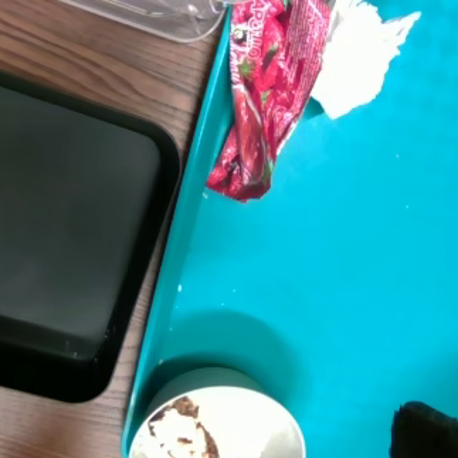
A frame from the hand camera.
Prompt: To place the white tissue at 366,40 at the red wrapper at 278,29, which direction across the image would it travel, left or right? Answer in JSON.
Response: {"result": "left"}

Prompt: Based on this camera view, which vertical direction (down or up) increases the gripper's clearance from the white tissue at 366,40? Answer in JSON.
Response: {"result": "down"}

